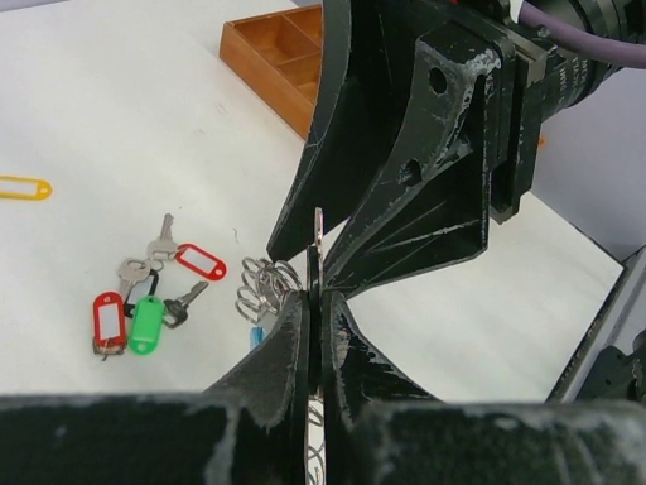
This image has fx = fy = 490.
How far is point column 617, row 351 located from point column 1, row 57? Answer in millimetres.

Between point column 617, row 351 and point column 1, row 57, the distance is 715 millimetres.

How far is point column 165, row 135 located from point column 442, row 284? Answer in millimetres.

Between point column 165, row 135 and point column 442, row 284, the distance is 326 millimetres.

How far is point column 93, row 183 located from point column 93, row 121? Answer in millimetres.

Between point column 93, row 183 and point column 93, row 121, the distance is 85 millimetres.

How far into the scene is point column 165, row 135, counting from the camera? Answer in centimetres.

In this image, the depth of point column 165, row 135 is roughly 52 centimetres.

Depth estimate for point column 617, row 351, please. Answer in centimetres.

In camera coordinates, point column 617, row 351 has a depth of 51 centimetres.

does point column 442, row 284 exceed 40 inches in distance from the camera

No.

